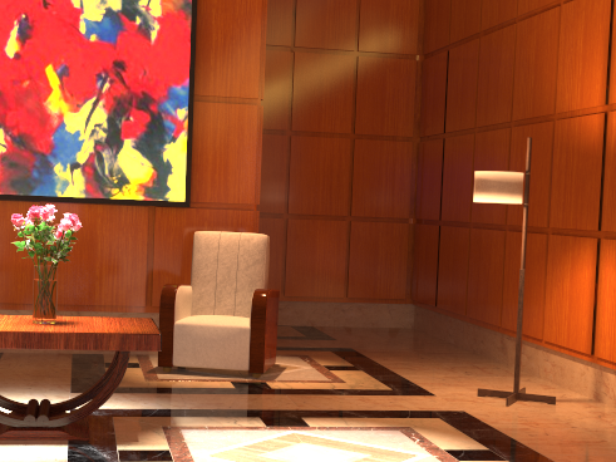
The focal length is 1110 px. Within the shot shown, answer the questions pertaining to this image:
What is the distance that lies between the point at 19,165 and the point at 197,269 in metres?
1.51

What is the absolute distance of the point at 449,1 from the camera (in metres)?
10.2

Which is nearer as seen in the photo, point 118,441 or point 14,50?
point 118,441

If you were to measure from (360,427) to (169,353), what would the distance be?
199 centimetres

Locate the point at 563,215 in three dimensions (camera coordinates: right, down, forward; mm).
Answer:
(1752, -105, 7656)

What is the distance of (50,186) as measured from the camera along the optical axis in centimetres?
811

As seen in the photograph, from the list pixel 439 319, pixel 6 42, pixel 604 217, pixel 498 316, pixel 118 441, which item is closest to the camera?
pixel 118 441

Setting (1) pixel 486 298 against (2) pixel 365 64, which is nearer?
(1) pixel 486 298

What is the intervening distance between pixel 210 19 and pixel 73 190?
164 cm

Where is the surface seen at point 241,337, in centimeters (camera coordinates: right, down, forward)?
(-45, 71, 744)

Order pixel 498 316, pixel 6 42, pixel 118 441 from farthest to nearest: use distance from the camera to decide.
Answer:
pixel 498 316 → pixel 6 42 → pixel 118 441

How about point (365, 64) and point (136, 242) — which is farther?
point (365, 64)

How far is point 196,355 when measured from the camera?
7.48m

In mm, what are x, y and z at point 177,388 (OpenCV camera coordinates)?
(-819, 989, 6933)

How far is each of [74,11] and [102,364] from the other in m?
2.56

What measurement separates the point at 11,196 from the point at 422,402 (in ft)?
11.1

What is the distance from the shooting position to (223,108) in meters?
8.41

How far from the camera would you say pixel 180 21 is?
8.26m

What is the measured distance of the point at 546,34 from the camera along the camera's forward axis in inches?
318

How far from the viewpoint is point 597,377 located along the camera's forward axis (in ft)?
23.5

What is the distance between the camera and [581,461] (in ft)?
17.6

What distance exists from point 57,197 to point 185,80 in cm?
128

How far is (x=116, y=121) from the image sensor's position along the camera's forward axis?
8.19 m
